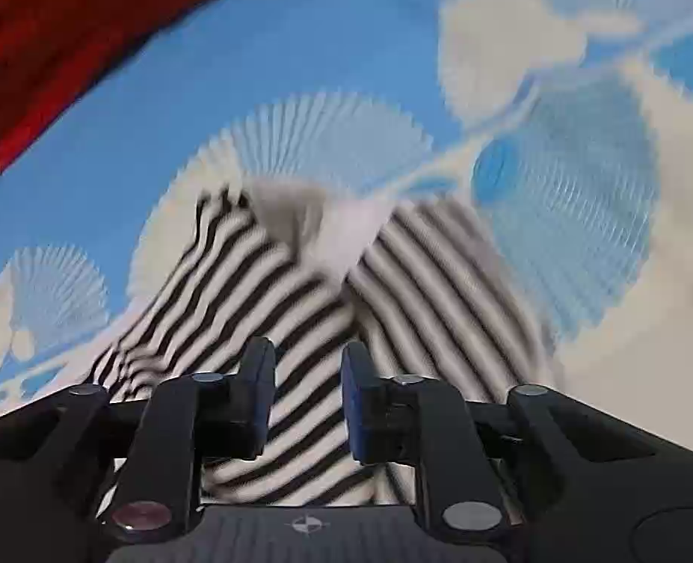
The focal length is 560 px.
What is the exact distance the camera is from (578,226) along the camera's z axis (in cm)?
30.9

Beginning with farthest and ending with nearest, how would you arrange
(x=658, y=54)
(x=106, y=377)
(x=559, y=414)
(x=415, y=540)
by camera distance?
(x=106, y=377), (x=658, y=54), (x=559, y=414), (x=415, y=540)

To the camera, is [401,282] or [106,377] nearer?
[401,282]

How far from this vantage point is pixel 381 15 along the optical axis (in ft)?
1.573

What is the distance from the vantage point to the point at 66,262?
52.3 cm

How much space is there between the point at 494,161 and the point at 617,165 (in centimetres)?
8.3

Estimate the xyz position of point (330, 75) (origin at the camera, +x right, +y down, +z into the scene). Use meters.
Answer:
(-0.013, -0.181, 0.473)

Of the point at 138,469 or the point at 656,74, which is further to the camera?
the point at 656,74

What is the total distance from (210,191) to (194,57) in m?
0.232

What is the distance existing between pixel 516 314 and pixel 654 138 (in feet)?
0.480

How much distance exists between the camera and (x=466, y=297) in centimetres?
31.3

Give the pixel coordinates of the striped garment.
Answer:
(285, 320)

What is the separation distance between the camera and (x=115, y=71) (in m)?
0.682

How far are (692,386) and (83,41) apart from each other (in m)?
0.754

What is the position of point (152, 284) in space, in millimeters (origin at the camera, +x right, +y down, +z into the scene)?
(-161, 4, 448)

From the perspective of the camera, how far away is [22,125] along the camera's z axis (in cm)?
68.9

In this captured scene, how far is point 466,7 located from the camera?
43.4 cm

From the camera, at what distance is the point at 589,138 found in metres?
0.330
